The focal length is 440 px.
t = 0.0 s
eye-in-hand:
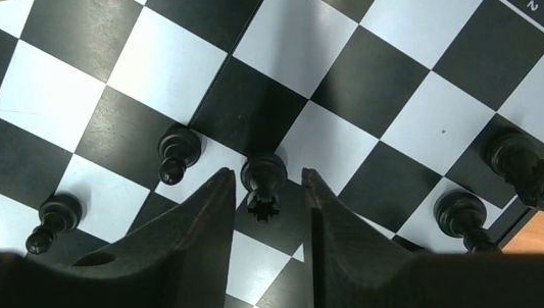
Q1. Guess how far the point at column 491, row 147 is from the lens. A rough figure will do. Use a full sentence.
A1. The point at column 491, row 147 has a depth from the camera of 16 centimetres.

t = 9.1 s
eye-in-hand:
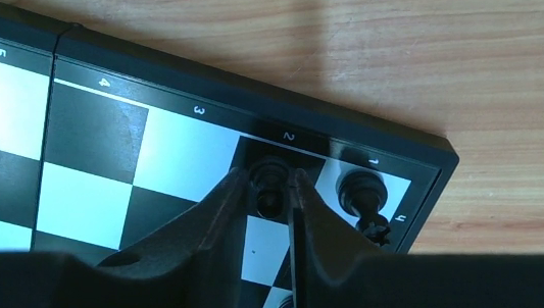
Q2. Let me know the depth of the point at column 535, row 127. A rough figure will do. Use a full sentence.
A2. In camera coordinates, the point at column 535, row 127 has a depth of 17 centimetres.

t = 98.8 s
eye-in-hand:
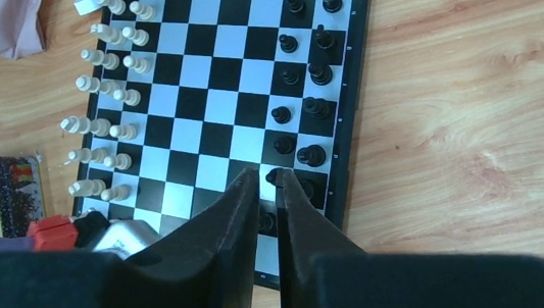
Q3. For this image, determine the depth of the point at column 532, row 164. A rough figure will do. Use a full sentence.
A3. The estimated depth of the point at column 532, row 164 from the camera is 34 centimetres.

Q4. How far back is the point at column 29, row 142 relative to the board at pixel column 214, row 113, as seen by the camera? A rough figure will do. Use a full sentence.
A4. The extra depth of the point at column 29, row 142 over the board at pixel column 214, row 113 is 10 centimetres.

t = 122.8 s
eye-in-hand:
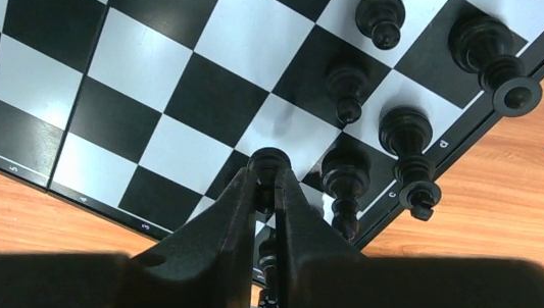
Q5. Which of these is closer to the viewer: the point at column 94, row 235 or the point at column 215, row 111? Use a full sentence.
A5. Out of the point at column 94, row 235 and the point at column 215, row 111, closest to the camera is the point at column 215, row 111.

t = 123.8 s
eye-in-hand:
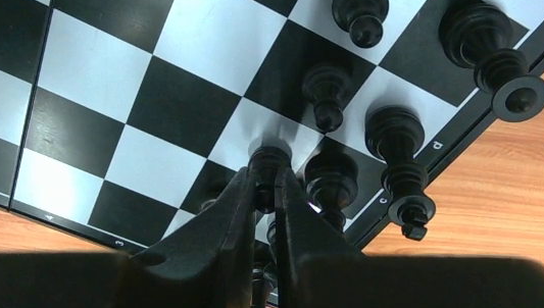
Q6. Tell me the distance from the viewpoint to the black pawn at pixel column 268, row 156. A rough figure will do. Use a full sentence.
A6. Seen from the camera, the black pawn at pixel column 268, row 156 lies at a depth of 16 centimetres.

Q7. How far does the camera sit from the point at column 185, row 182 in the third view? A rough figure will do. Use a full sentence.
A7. By my estimate, the point at column 185, row 182 in the third view is 43 centimetres from the camera.

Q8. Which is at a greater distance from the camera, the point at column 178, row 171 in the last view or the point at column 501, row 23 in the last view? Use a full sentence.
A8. Of the point at column 178, row 171 in the last view and the point at column 501, row 23 in the last view, the one sitting further away is the point at column 178, row 171 in the last view.

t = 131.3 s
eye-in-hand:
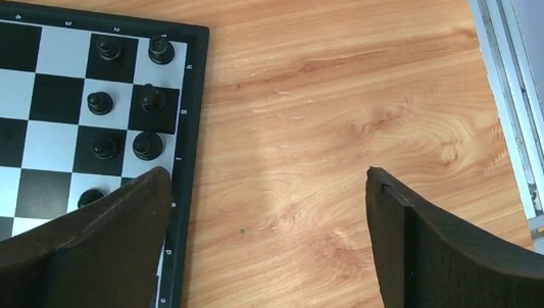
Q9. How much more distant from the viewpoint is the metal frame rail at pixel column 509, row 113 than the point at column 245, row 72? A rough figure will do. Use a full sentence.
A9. Along the viewing axis, the metal frame rail at pixel column 509, row 113 lies beyond the point at column 245, row 72 by 5 centimetres.

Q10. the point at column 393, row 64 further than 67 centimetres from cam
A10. no

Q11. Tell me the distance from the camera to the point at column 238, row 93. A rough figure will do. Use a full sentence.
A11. The range from the camera to the point at column 238, row 93 is 32 centimetres.

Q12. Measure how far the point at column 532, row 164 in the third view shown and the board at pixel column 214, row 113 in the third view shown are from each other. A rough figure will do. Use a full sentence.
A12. Taking depth into account, the point at column 532, row 164 in the third view shown and the board at pixel column 214, row 113 in the third view shown are 28 centimetres apart.

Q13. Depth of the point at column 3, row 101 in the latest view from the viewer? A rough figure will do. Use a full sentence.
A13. The point at column 3, row 101 in the latest view appears at a camera distance of 29 centimetres.

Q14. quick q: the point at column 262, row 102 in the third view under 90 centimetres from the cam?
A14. yes

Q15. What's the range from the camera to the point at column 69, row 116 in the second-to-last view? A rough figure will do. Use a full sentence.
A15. Relative to the camera, the point at column 69, row 116 in the second-to-last view sits at a depth of 16 centimetres.

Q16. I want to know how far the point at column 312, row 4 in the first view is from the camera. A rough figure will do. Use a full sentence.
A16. Along the camera's viewing axis, the point at column 312, row 4 in the first view is 14 centimetres out.

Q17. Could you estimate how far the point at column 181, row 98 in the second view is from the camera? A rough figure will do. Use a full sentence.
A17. Measured from the camera, the point at column 181, row 98 in the second view is 15 centimetres away.

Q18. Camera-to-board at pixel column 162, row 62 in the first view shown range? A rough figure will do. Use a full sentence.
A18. Measured from the camera, the board at pixel column 162, row 62 in the first view shown is 15 centimetres away.

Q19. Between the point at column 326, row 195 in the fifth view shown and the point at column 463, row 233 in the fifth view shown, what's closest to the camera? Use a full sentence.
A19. Of the point at column 326, row 195 in the fifth view shown and the point at column 463, row 233 in the fifth view shown, nearest the camera position is the point at column 326, row 195 in the fifth view shown.

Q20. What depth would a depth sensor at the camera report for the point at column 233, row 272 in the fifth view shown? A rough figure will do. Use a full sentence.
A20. The depth of the point at column 233, row 272 in the fifth view shown is 9 centimetres.

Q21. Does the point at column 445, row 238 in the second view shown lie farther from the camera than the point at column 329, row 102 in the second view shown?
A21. yes

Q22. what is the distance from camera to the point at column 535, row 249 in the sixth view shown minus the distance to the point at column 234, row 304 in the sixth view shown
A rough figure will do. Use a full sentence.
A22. The range offset of the point at column 535, row 249 in the sixth view shown beyond the point at column 234, row 304 in the sixth view shown is 5 centimetres.

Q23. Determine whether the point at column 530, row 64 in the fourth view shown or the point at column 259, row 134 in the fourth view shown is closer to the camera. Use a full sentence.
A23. When the point at column 530, row 64 in the fourth view shown and the point at column 259, row 134 in the fourth view shown are compared by distance to the camera, the closer is the point at column 530, row 64 in the fourth view shown.

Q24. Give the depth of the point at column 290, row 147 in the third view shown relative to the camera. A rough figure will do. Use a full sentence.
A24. The distance between the camera and the point at column 290, row 147 in the third view shown comes out to 39 centimetres.

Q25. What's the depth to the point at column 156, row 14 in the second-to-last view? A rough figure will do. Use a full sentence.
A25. The distance from the camera to the point at column 156, row 14 in the second-to-last view is 13 centimetres.

